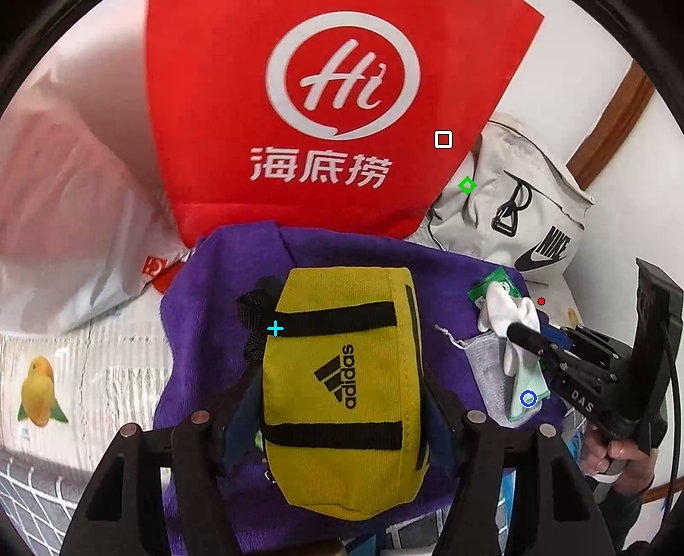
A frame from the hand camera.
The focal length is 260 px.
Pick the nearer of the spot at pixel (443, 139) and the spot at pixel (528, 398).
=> The spot at pixel (443, 139) is nearer.
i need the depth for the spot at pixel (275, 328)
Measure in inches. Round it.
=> Roughly 4 inches.
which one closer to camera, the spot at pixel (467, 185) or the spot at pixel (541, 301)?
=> The spot at pixel (467, 185) is closer to the camera.
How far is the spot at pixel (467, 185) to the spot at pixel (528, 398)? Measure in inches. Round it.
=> Just about 9 inches.
